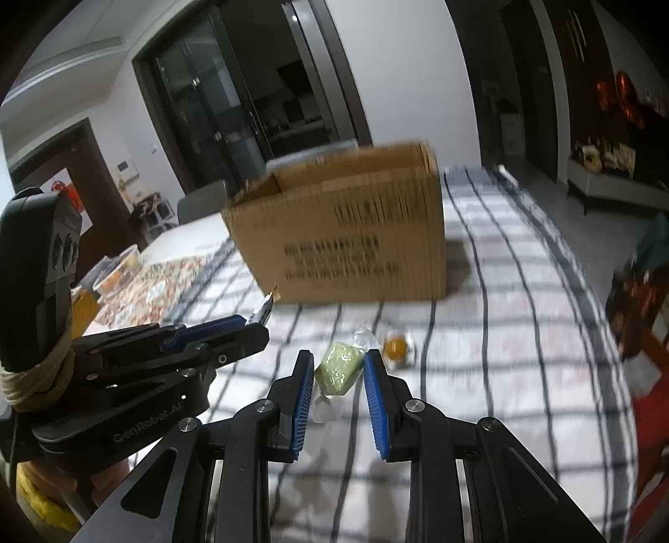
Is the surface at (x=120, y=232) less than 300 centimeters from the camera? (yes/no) Yes
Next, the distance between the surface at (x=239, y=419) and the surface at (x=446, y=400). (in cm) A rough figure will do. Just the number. 19
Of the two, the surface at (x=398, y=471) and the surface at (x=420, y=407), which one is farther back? surface at (x=398, y=471)
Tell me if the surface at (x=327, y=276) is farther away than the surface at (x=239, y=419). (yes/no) Yes
